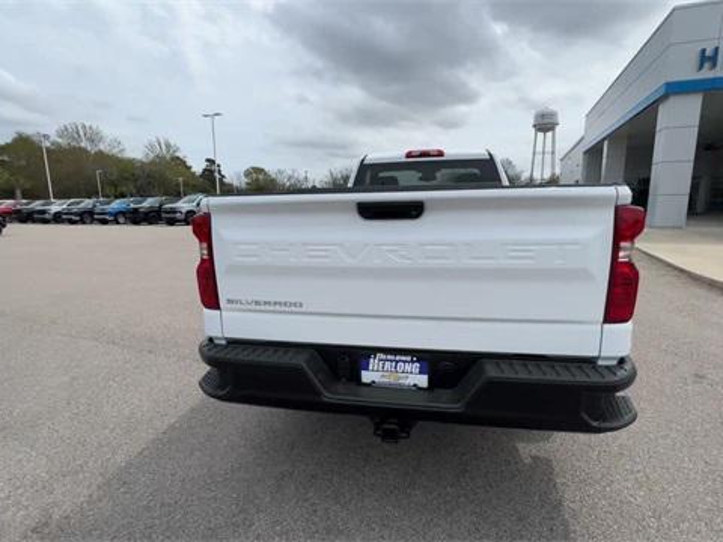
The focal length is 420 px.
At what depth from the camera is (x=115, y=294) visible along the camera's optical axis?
24.3ft

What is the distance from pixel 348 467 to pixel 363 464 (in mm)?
96

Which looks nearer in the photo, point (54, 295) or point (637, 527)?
point (637, 527)

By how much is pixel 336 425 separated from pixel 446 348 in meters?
1.38

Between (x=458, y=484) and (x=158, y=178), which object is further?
(x=158, y=178)

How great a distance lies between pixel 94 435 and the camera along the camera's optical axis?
119 inches

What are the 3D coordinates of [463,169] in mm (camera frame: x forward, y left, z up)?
(4590, -1130, 1126)

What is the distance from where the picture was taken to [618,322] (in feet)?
6.06

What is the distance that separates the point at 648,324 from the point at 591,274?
423 centimetres

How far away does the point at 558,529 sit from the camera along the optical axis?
2.07 meters

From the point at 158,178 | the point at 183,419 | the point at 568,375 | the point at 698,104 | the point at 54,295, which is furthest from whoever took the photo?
the point at 158,178

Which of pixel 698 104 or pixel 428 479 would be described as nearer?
pixel 428 479

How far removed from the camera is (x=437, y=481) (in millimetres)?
2444

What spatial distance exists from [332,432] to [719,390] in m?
3.20

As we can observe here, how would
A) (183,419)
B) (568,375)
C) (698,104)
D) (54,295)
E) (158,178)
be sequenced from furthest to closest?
(158,178), (698,104), (54,295), (183,419), (568,375)

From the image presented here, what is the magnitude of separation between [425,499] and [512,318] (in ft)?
3.80

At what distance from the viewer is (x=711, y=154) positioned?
26.5m

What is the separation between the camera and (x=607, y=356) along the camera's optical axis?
1.87m

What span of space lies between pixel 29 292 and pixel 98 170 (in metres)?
64.4

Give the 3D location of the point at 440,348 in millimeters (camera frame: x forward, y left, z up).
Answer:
(2063, -395, -387)

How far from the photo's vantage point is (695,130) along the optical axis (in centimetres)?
1400

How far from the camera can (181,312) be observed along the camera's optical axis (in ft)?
20.2

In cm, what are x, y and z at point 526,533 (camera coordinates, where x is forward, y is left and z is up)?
(204, -82, -130)
